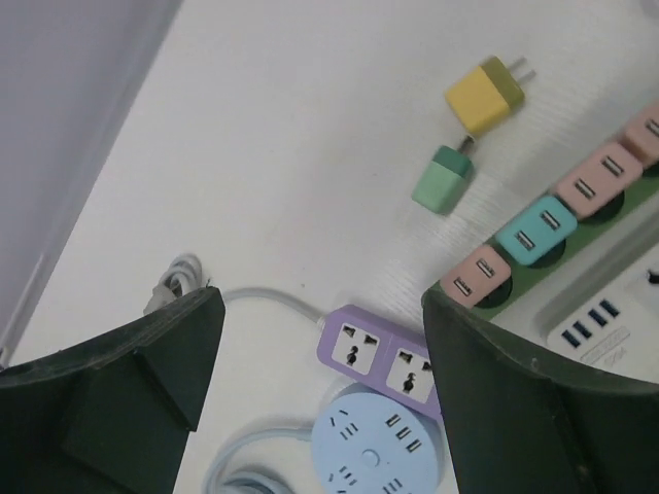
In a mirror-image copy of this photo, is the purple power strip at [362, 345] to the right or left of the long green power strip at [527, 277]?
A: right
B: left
A
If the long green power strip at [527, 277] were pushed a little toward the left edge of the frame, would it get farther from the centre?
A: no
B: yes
A
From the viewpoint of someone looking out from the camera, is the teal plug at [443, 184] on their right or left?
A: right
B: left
A
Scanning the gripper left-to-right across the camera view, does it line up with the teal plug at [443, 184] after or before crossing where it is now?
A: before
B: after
B
